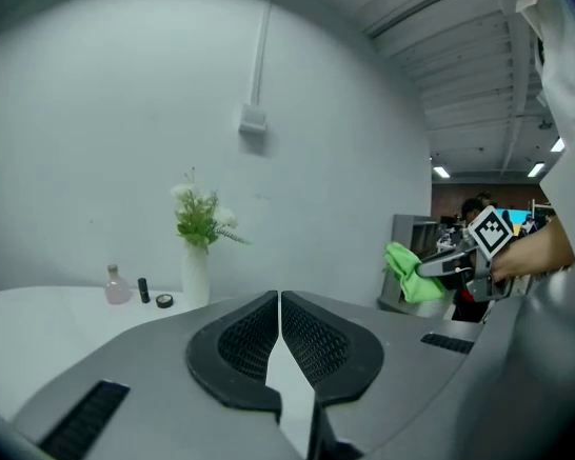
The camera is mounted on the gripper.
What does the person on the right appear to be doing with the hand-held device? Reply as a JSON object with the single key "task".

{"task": "holding a green cloth with a hand-held gripper"}

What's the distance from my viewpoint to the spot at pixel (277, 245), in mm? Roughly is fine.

604

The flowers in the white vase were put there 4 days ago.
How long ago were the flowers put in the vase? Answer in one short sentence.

They were put there 4 days ago.

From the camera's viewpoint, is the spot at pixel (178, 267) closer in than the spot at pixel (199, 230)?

no

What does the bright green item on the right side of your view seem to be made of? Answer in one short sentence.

It seems to be made of soft fabric.

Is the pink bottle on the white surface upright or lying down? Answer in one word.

Upright

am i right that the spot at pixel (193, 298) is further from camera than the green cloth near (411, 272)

yes

